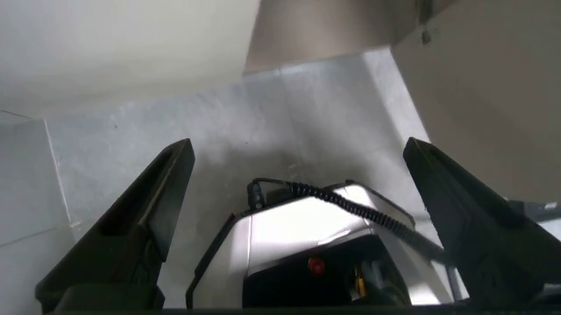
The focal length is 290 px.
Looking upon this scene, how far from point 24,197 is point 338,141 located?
2.262 ft

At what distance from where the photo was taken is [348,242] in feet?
1.67

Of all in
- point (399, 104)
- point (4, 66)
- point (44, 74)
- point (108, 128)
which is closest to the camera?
point (4, 66)

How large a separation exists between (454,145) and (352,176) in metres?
0.25

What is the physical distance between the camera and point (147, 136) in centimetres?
67.3

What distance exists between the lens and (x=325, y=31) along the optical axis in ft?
2.06

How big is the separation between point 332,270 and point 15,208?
0.56 meters

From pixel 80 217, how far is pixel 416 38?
0.84m

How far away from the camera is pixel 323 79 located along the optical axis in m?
0.77

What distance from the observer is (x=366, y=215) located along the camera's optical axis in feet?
1.67

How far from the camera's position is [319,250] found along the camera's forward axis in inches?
19.45

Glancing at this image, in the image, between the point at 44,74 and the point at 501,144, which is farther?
the point at 501,144

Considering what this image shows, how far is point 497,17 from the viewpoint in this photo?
442 mm

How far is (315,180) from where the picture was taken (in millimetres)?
750

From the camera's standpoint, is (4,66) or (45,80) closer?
(4,66)

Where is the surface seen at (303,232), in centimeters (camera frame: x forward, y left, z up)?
(48.7, -4.4, -11.8)

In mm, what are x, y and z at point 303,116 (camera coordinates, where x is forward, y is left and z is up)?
(754, -68, 124)

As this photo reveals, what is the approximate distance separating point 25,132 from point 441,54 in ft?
2.75

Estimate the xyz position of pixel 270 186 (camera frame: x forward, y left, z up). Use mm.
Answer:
(527, 14, -43)

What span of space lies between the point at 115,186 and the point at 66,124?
0.580ft

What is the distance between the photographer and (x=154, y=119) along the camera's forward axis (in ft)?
2.22

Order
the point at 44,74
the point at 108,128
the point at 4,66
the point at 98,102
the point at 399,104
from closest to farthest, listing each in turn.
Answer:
1. the point at 4,66
2. the point at 44,74
3. the point at 98,102
4. the point at 108,128
5. the point at 399,104
